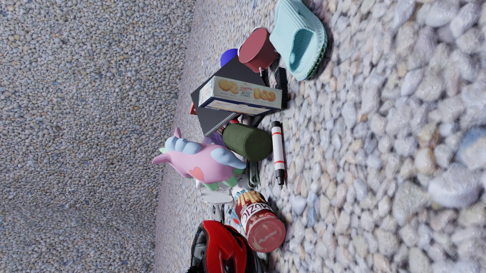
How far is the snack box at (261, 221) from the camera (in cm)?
67.6
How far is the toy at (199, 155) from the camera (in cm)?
84.2
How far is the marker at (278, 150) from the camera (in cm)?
68.7
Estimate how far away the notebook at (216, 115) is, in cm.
88.7
